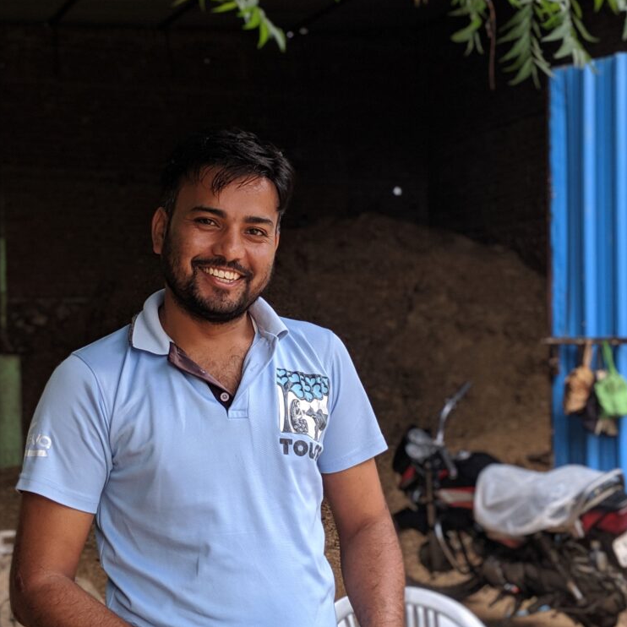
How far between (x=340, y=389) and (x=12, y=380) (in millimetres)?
8191

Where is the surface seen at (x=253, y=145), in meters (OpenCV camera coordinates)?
(-0.10, -0.27, 1.57)

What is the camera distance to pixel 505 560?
173 inches

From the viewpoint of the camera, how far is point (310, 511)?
1478 millimetres

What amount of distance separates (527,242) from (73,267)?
460 cm

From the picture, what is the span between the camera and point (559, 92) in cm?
554

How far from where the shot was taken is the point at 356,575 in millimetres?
1620

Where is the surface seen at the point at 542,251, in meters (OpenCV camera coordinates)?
(2.09, -0.57, 8.97)

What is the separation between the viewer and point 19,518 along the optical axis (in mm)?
1418

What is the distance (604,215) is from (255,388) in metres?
4.25

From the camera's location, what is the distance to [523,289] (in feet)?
29.1

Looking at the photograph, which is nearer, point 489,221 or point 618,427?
point 618,427

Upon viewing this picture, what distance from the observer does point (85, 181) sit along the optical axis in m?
10.3

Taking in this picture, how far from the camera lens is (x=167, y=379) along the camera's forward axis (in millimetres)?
1453

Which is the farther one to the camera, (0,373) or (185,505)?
(0,373)

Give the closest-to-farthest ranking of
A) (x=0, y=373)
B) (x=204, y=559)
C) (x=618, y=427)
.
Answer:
(x=204, y=559)
(x=618, y=427)
(x=0, y=373)

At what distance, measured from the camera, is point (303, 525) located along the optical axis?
146 cm

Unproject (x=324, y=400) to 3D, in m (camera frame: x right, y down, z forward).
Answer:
(0.02, 0.14, 1.55)

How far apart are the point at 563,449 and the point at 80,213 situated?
6407 millimetres

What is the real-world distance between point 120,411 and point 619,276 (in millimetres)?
4206

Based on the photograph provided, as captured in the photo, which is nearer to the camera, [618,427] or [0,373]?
[618,427]

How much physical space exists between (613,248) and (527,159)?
4.21m

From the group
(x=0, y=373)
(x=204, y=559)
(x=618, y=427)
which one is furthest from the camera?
(x=0, y=373)
